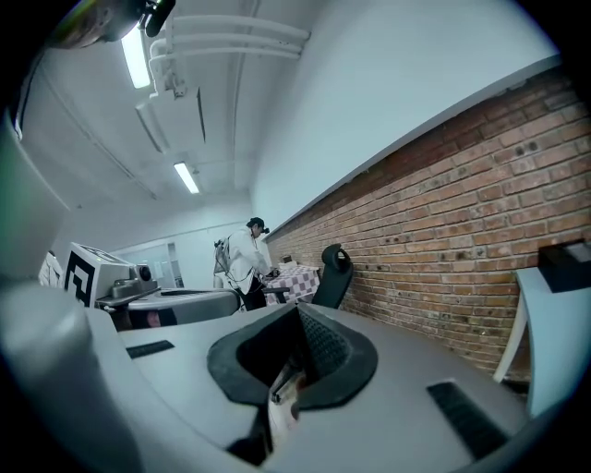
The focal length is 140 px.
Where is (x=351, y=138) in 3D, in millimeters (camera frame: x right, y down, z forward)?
(300, -565, 683)

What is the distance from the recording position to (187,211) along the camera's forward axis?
3.257 metres

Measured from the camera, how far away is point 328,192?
3.493 ft

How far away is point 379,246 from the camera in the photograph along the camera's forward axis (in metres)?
0.847

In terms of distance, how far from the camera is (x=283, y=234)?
8.029ft

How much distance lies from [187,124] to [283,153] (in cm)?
132.0

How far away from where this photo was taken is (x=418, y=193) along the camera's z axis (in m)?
0.558

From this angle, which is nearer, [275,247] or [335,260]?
[335,260]

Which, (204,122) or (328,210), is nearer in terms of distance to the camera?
(328,210)

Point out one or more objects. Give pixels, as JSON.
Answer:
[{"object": "paper cup", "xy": [280, 396]}]

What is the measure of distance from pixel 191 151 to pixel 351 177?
9.047 feet

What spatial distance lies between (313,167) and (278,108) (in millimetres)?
1071

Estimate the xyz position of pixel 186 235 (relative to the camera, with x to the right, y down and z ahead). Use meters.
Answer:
(-3.086, -0.018, 3.189)

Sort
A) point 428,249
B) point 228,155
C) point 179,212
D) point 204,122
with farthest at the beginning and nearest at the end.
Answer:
1. point 179,212
2. point 228,155
3. point 204,122
4. point 428,249

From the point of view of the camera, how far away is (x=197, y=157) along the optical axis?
6.976ft

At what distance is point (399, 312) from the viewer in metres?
0.752

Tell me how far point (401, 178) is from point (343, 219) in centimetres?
53.5

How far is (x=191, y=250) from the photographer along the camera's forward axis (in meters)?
3.207
